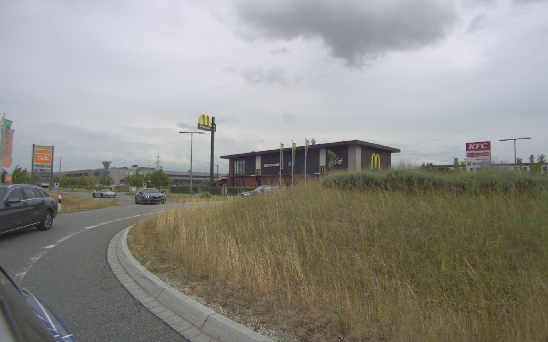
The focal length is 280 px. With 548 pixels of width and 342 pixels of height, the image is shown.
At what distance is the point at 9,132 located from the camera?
3291 cm

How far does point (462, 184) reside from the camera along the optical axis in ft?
26.4

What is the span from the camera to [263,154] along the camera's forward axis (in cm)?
6339

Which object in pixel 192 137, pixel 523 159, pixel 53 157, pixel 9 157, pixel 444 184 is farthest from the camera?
pixel 53 157

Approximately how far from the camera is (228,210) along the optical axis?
1064 cm

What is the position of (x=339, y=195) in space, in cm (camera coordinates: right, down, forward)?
(217, 78, 893)

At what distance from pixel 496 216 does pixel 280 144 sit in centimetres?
5108

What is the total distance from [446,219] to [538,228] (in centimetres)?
143

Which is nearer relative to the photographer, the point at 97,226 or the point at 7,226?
the point at 7,226

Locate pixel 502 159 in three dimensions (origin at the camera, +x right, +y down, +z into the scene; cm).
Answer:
(885, -39, 1082)

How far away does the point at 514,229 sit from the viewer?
485 cm

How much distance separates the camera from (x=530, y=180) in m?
7.68

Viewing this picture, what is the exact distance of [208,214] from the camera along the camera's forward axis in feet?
36.9

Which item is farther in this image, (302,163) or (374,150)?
(302,163)

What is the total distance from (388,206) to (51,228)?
10.6 metres

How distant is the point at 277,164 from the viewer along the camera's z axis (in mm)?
62526

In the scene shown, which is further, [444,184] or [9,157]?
[9,157]

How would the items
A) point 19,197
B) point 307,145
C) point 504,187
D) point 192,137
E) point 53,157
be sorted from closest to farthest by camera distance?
1. point 504,187
2. point 19,197
3. point 192,137
4. point 53,157
5. point 307,145

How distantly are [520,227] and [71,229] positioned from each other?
1161 centimetres

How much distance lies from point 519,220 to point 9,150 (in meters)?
44.4

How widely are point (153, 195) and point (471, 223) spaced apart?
82.1ft

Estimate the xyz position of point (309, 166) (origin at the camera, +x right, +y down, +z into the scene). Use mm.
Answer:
(7860, -749, 55982)

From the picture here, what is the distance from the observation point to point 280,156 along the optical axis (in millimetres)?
55570
